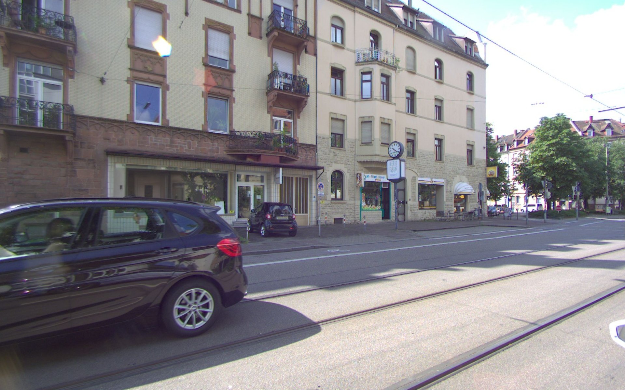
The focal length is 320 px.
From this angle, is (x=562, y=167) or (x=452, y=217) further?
(x=562, y=167)

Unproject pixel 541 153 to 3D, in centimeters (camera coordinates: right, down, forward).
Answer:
(2959, -553, 4178)

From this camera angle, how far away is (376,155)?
22.8 m

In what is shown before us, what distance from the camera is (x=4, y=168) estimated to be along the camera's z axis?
12704mm

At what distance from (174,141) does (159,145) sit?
2.48 feet

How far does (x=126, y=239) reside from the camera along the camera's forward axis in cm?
463

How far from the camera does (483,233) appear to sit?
17705 millimetres

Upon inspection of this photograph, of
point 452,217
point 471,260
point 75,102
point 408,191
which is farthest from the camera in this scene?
point 452,217

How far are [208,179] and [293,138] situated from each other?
7040mm

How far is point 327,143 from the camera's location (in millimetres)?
21645

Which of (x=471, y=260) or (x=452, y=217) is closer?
(x=471, y=260)

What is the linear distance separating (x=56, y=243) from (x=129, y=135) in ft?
46.1

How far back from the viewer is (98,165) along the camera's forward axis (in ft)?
47.2

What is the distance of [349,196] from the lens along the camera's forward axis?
895 inches

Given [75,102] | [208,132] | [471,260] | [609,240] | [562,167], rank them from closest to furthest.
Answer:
1. [471,260]
2. [609,240]
3. [75,102]
4. [208,132]
5. [562,167]

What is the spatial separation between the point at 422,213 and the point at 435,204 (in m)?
2.98

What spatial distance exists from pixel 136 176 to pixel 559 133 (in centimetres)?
4936

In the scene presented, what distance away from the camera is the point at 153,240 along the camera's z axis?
378cm

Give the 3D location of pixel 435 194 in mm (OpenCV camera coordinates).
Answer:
(11051, -230, 29386)

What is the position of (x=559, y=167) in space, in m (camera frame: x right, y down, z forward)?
(32.28, -3.76, 42.31)

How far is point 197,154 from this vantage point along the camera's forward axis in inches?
630

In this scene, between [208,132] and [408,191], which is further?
[408,191]

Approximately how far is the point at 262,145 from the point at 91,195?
8735 millimetres
